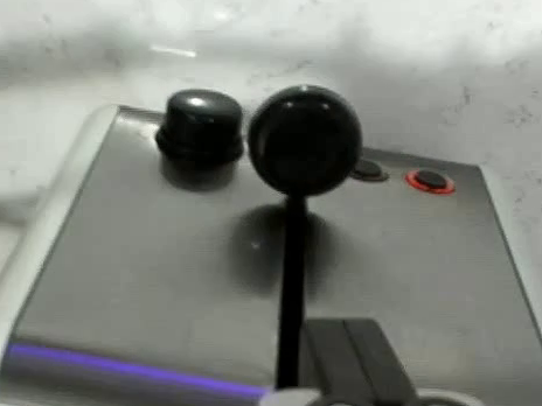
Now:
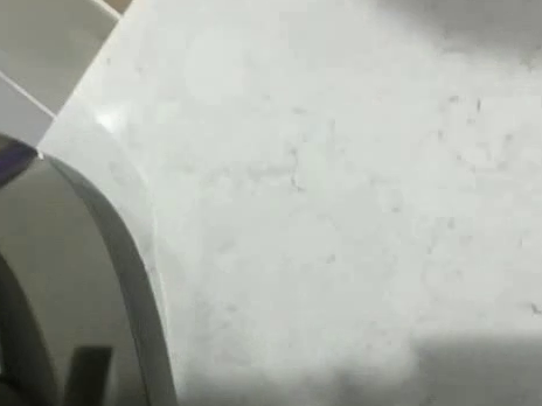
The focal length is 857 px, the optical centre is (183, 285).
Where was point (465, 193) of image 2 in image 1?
out of view
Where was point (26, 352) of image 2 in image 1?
out of view
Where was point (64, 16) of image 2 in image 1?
out of view
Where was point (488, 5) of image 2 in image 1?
out of view
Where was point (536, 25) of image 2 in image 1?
out of view
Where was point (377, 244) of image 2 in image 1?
out of view
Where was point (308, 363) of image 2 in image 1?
out of view
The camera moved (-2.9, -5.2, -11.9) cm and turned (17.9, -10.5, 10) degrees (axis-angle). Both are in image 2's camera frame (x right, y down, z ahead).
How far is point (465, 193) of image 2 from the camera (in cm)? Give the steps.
Match in image 1: out of view, so can't triangulate
Estimated depth ~ 40.0 cm
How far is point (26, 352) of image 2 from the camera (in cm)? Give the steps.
Match in image 1: out of view, so can't triangulate
Estimated depth ~ 30.1 cm
